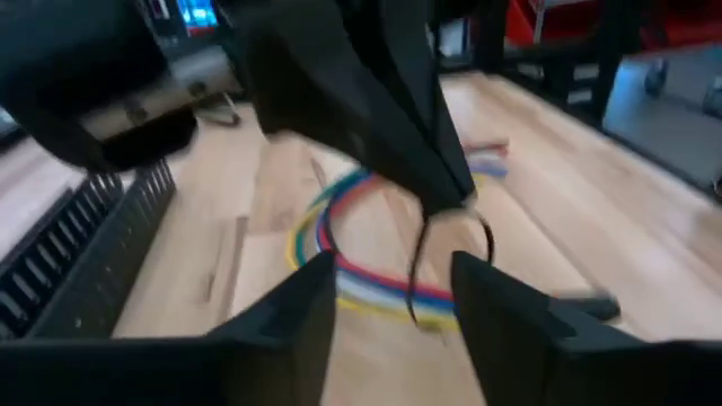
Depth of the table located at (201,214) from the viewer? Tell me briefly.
It's 33.1 cm away.

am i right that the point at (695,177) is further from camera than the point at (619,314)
Yes.

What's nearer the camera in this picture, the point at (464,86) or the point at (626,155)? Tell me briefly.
Looks like the point at (626,155).

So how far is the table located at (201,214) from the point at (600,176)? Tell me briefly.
36.1 cm or so.

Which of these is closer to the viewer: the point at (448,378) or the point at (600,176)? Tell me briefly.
The point at (448,378) is the nearer one.

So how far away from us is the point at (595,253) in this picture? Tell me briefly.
Its depth is about 24.4 cm.

